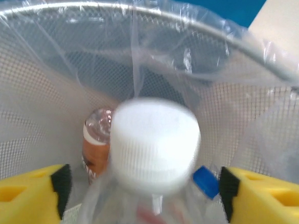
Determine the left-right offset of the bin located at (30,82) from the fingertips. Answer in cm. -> Left by 9.2 centimetres.
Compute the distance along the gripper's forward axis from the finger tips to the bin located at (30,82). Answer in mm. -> About 81 millimetres.
